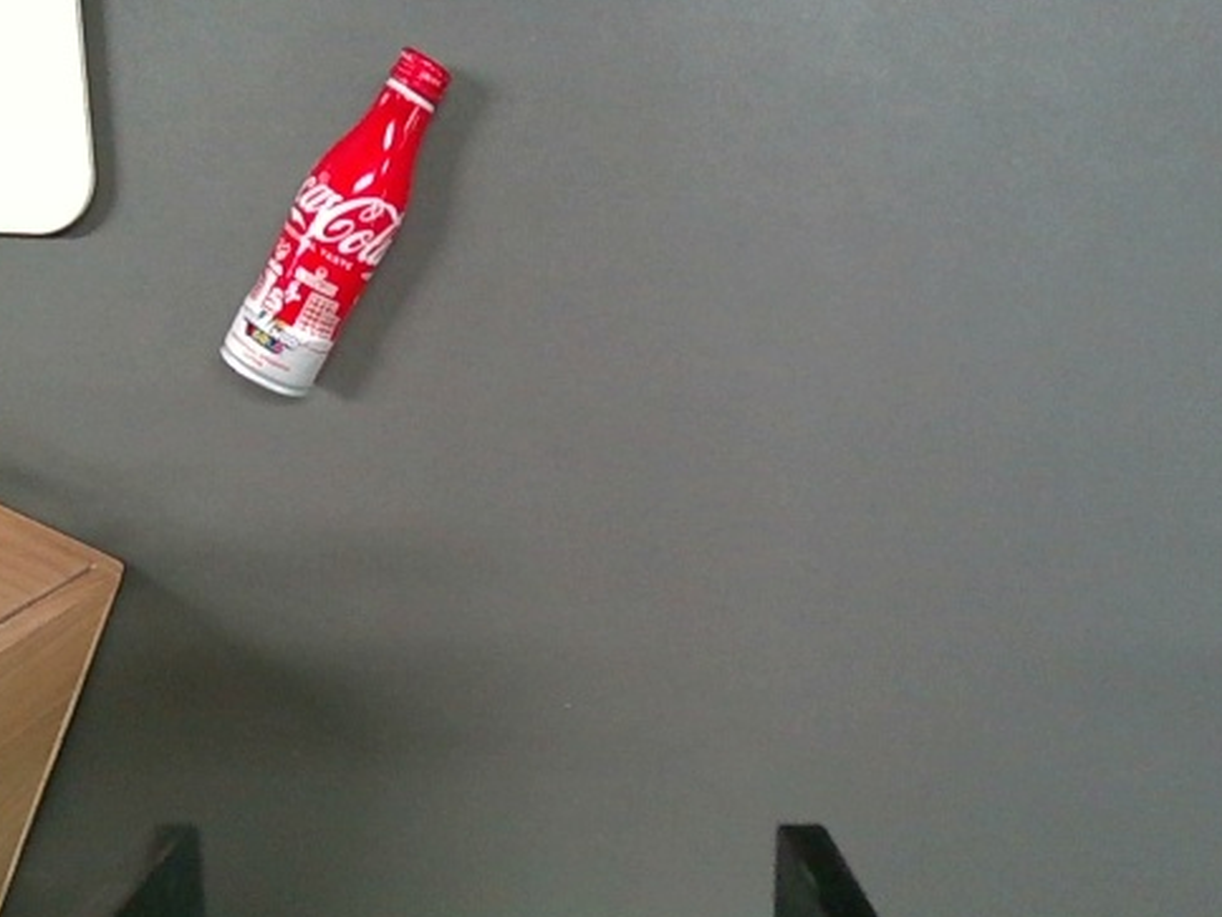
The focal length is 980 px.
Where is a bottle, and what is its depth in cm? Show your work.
Location: (332, 223)
Opposite edges: (260, 384), (428, 56)
Apparent size = √((428 − 260)² + (384 − 56)²) = 369 px
True size ≈ 18.6 cm
Distance = focal length × true size ÷ apparent size = 980 × 18.6 ÷ 369 = 49.4 cm
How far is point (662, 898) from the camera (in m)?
0.633
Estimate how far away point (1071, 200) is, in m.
0.507
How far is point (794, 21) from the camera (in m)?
0.493
